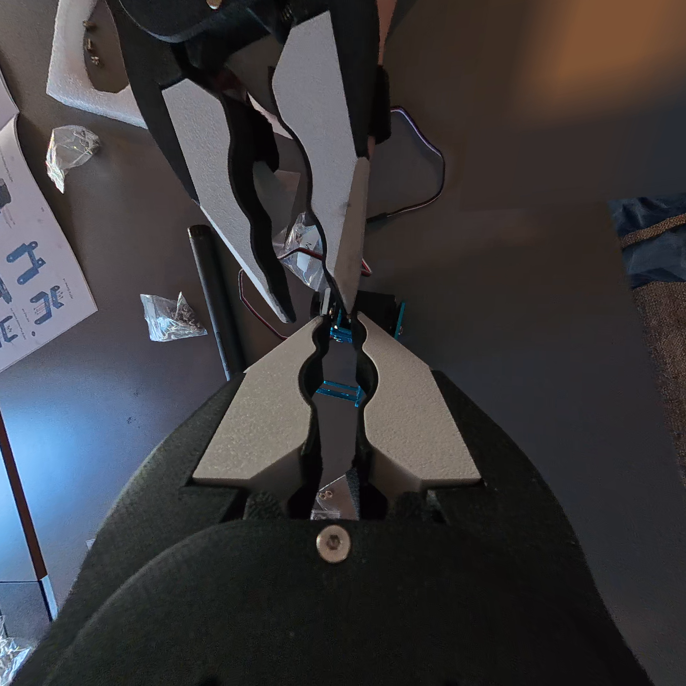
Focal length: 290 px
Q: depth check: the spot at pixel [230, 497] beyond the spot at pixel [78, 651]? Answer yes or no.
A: yes
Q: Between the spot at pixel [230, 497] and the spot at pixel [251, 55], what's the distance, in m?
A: Around 0.157 meters, point to point.
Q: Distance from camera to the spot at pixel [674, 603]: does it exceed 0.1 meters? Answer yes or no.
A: yes
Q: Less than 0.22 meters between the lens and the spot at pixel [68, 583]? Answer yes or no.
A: no
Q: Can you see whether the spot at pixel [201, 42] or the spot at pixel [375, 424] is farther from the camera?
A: The spot at pixel [201, 42] is farther.
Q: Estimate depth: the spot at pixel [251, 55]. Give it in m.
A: 0.115 meters from the camera.
